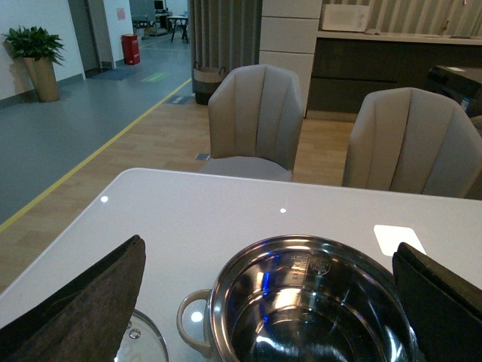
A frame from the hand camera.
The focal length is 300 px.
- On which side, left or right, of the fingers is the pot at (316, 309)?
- right
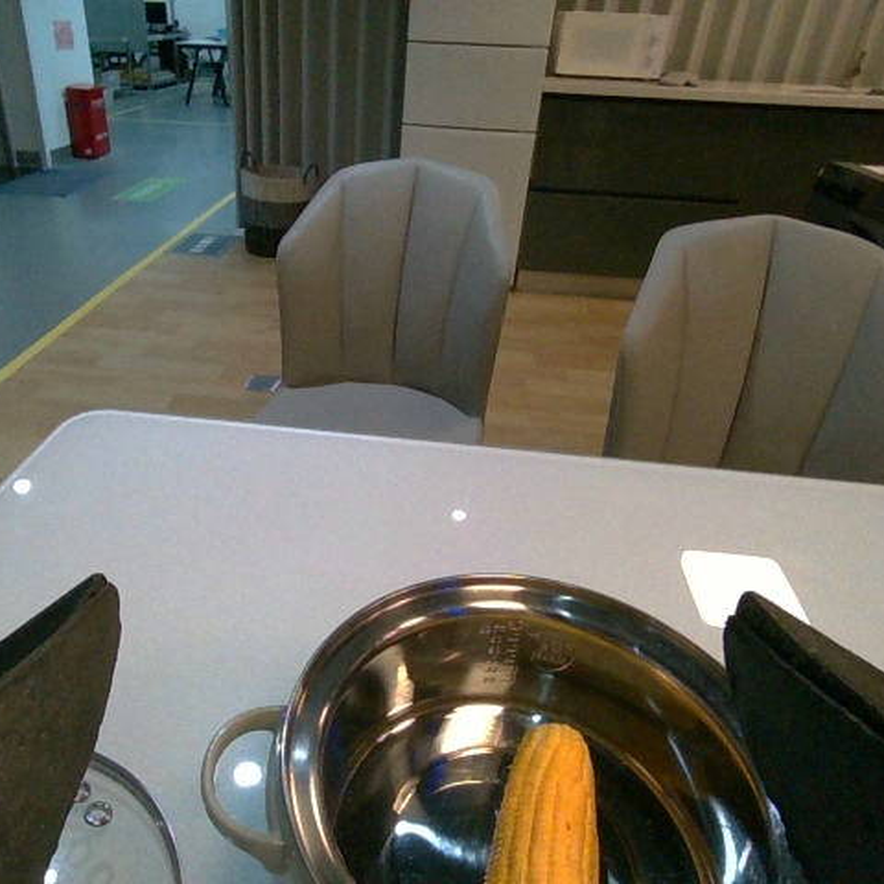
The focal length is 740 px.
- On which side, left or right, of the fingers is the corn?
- right
